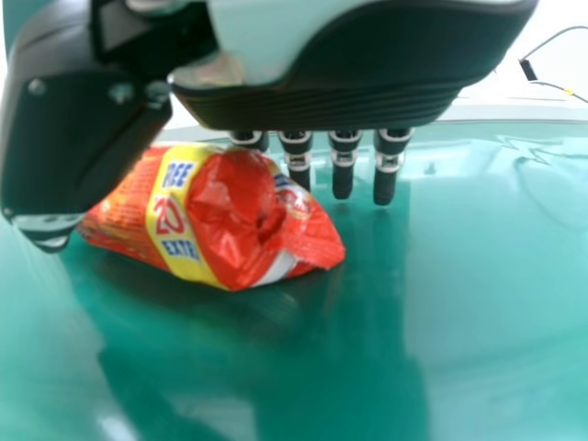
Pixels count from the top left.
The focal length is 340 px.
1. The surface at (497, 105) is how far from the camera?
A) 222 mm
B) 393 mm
B
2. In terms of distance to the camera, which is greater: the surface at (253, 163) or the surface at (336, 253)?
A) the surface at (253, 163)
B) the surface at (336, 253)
B
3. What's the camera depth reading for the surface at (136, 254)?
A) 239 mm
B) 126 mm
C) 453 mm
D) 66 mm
B
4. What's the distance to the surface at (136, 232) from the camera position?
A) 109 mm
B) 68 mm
A
